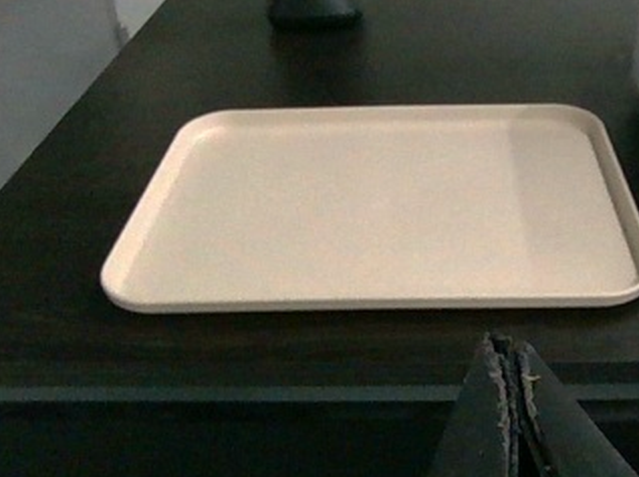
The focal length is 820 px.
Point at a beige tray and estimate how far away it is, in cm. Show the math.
Pixel: (396, 208)
Opposite edges: (133, 211), (632, 204)
Apparent span = √((632 - 133)² + (211 - 204)²) = 499 px
Actual span ≈ 30.3 cm
Distance from the camera = focal length × actual span / apparent span = 820 × 30.3 / 499 = 49.8 cm
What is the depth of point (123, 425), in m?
0.422
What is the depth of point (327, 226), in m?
0.498
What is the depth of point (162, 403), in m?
0.416
